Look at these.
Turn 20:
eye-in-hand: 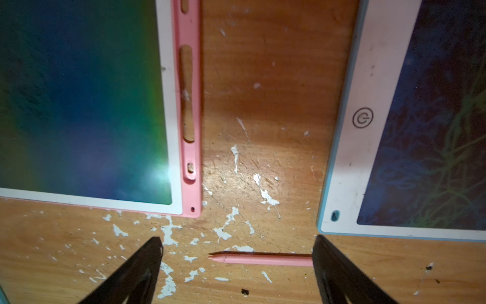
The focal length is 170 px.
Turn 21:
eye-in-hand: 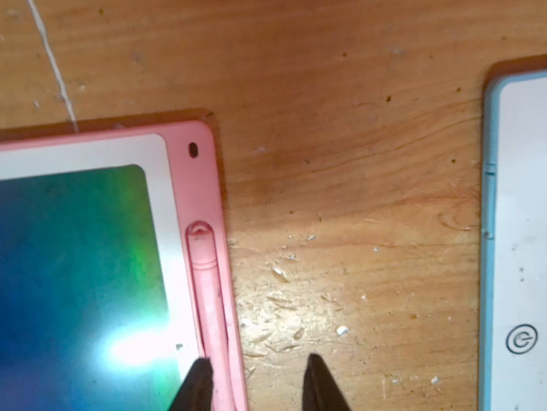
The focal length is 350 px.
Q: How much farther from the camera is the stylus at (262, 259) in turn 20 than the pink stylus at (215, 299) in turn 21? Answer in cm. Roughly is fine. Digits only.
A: 3
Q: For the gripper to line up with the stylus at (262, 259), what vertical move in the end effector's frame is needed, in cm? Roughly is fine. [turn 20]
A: down by 7
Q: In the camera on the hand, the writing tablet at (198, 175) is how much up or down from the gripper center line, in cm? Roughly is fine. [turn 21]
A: up by 3
